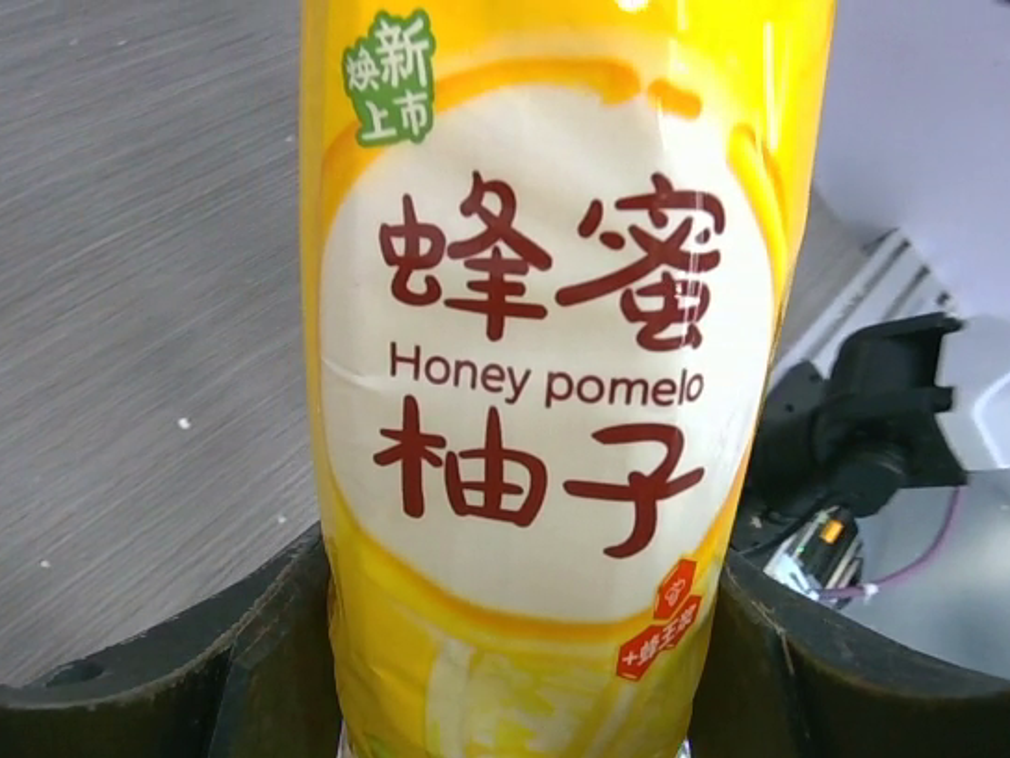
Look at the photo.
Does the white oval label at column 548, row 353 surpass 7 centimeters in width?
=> No
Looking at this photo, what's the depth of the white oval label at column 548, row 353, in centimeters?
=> 7.1 centimeters
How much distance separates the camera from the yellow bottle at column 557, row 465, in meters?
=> 0.074 meters
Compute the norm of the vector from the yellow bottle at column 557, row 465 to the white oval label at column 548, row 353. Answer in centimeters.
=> 1.1 centimeters
